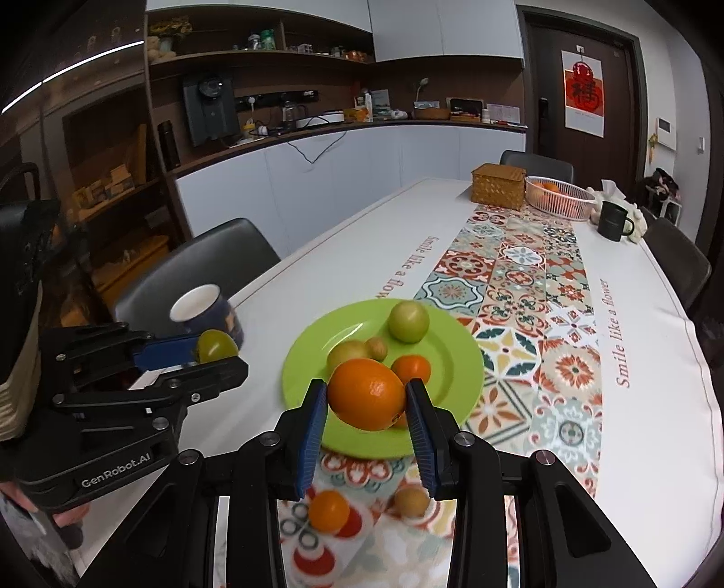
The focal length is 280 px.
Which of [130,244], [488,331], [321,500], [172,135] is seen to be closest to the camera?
[321,500]

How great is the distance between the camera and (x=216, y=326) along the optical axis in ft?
1.024

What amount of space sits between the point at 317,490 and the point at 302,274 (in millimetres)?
382

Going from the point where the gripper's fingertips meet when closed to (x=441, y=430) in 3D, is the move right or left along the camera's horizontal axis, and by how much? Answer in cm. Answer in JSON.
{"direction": "right", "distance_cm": 2.1}

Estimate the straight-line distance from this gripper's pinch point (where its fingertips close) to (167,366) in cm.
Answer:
12.4

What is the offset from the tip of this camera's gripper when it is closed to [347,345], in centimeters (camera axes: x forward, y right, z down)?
(14.9, -2.0, -0.2)

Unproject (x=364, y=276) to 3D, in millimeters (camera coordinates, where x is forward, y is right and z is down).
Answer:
(477, -3, -61)

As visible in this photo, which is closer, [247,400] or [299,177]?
[247,400]

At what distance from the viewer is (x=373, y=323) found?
363 mm

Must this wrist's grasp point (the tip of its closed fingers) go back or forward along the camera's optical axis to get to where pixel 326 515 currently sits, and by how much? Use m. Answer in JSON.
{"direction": "forward", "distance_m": 0.040}

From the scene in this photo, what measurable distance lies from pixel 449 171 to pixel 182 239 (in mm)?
1670

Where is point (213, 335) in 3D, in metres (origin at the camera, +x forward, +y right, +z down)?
(0.142, -0.087, 0.014)

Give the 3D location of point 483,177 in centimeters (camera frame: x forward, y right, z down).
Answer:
(69.8, 34.1, -39.0)

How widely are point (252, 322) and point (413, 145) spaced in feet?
5.994

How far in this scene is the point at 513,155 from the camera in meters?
1.016

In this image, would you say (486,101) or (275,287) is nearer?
(275,287)

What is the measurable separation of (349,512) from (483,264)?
444mm

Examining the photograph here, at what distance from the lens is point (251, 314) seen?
1.401 ft

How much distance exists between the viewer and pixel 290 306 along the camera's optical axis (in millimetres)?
432

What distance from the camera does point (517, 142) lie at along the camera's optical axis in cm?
132.6

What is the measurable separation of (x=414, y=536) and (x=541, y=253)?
1.791ft

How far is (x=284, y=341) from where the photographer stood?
36.8cm

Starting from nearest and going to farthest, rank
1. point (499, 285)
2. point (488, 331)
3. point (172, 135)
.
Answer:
point (488, 331) → point (499, 285) → point (172, 135)

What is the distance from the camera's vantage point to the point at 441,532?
168mm

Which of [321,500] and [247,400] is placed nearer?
[321,500]

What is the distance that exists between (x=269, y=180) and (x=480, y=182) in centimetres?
79.8

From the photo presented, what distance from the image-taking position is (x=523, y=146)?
132.5 centimetres
